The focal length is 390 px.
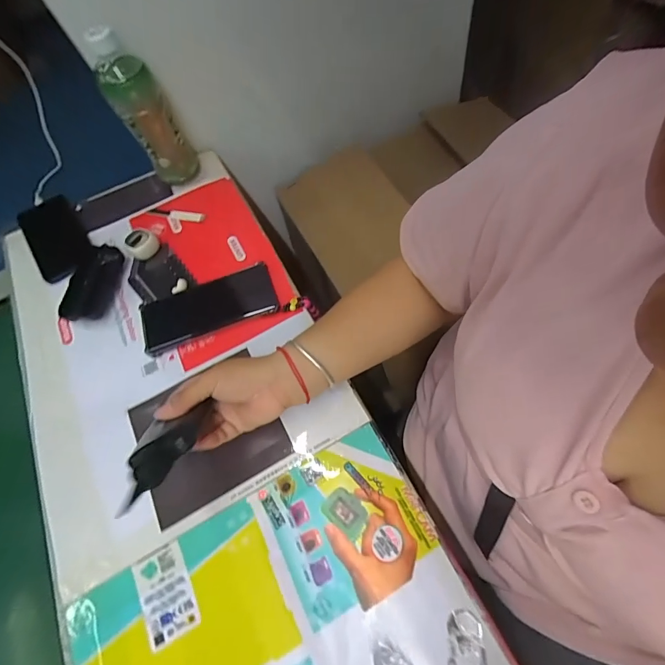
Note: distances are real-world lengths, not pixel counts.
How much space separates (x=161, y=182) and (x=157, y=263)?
0.145 meters

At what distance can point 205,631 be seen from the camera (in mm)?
373

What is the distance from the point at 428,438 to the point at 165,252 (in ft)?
1.461

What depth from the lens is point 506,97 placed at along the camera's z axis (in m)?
1.041

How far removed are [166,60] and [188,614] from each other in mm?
624

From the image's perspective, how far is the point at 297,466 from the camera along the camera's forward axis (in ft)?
1.375

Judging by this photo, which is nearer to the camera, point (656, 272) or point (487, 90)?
point (656, 272)

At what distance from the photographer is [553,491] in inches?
10.13

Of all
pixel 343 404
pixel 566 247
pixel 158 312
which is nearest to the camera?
pixel 566 247

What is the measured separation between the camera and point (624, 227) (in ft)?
0.619

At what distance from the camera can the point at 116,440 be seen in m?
0.463

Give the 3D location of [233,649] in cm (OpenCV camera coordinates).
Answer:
(-8.2, 27.1, 36.2)

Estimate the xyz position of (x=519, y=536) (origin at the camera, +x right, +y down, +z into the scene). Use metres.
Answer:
(0.180, 0.194, 0.371)

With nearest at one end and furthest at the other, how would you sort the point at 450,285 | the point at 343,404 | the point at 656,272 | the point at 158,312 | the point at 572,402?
the point at 656,272
the point at 572,402
the point at 450,285
the point at 343,404
the point at 158,312

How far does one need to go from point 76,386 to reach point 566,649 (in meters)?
0.594

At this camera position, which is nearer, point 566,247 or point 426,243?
point 566,247

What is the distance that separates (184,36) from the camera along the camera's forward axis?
0.456 meters

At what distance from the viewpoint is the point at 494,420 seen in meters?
0.286

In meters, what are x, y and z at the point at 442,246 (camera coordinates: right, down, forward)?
(0.095, -0.074, 0.325)

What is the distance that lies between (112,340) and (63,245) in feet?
0.621

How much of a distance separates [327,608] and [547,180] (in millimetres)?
385

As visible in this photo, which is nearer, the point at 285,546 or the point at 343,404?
the point at 285,546

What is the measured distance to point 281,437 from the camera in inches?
17.05
